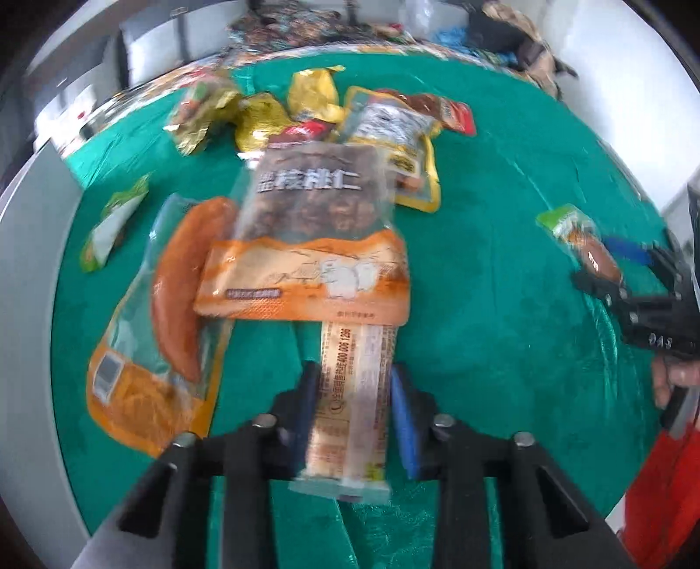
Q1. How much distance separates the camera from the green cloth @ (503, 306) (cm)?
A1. 14.8 cm

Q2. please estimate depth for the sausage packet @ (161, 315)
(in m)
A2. 0.117 m

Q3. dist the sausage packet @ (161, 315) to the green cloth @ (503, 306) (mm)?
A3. 198 mm

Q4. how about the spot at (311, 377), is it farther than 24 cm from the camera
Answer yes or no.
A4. no

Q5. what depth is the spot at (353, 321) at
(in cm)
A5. 11.8 cm

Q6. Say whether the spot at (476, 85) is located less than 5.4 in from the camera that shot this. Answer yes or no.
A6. no

